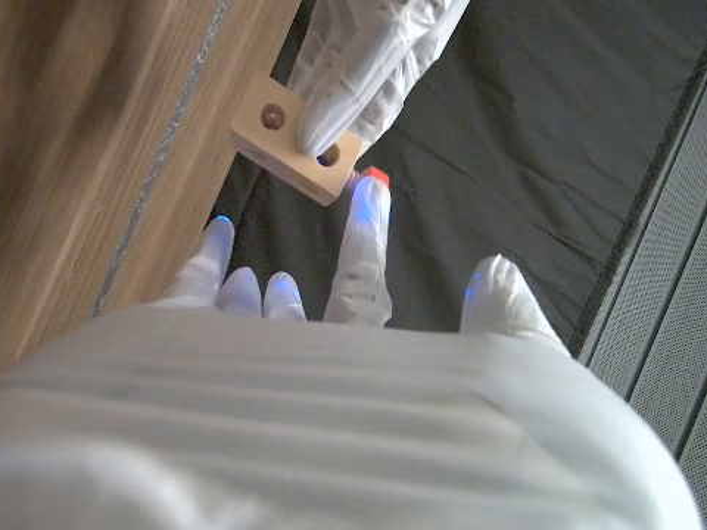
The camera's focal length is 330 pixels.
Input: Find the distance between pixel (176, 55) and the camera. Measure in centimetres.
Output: 28.7
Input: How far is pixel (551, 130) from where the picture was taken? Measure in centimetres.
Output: 73.6
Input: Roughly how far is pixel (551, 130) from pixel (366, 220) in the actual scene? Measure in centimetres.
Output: 75.5
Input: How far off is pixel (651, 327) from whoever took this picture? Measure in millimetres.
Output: 1371
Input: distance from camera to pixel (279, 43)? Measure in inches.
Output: 22.7
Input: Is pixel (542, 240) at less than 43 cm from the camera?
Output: nope
